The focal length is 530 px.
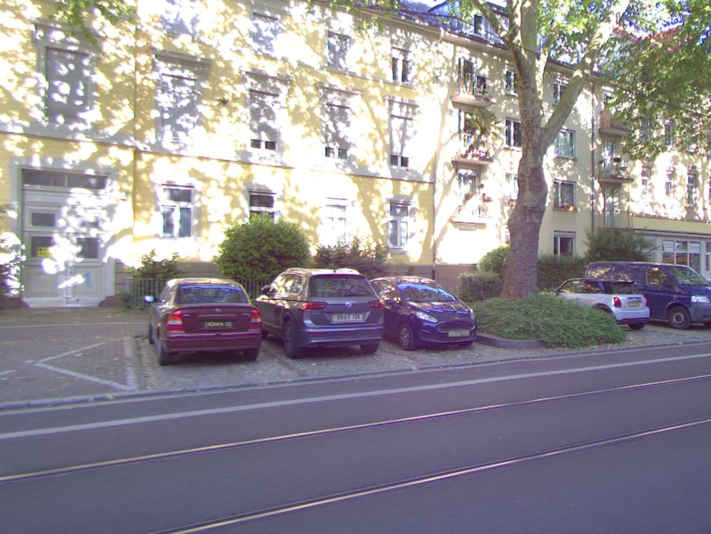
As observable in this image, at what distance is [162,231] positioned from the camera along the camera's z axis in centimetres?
2407

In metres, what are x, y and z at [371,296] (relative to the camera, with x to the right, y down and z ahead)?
(0.33, 0.55, 10.16)

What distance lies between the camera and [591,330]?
1176 centimetres

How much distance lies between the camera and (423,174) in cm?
2451

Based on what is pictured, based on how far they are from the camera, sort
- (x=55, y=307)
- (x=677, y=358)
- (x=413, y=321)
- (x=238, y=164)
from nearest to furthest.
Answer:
(x=677, y=358) → (x=413, y=321) → (x=55, y=307) → (x=238, y=164)

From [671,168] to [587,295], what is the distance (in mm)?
23703

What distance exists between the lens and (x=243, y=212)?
21256mm

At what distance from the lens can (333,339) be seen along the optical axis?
9.79 m

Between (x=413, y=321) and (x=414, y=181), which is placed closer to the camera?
(x=413, y=321)

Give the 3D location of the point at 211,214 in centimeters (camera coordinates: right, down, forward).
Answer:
(-538, -192, 2074)

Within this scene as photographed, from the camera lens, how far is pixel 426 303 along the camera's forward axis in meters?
11.2

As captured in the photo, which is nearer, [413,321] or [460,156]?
[413,321]

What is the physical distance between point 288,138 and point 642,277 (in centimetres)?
1440

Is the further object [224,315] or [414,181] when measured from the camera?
[414,181]

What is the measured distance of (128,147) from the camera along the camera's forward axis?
19.0 m

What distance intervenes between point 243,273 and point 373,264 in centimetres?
473

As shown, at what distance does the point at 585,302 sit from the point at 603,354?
3.30 metres

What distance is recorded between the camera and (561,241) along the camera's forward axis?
31.2 m

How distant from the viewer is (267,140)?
82.4 feet

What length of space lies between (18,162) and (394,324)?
14.1 m

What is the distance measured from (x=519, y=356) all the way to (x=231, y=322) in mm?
5154

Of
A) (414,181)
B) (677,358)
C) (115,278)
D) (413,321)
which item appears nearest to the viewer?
(677,358)

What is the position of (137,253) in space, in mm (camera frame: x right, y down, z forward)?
(-6888, -441, 17884)
